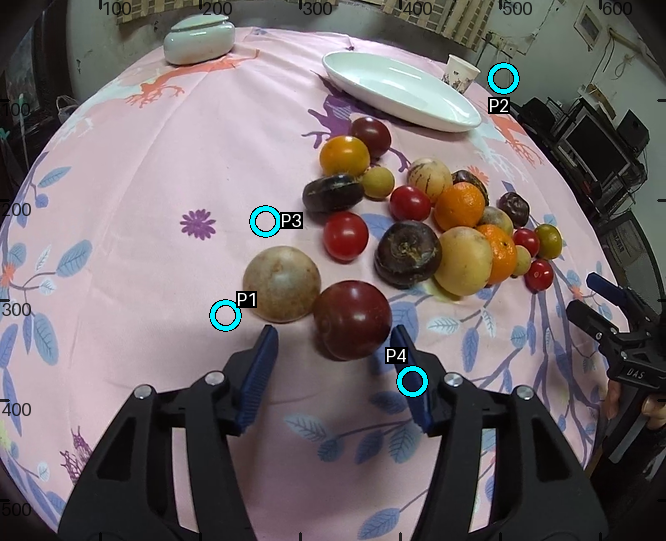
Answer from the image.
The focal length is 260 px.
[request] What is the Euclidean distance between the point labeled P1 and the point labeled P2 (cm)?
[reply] 160.4 cm.
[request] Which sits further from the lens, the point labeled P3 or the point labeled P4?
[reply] The point labeled P3.
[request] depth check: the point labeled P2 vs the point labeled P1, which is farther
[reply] The point labeled P2.
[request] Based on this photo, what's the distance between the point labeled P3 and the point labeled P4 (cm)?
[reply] 13.4 cm.
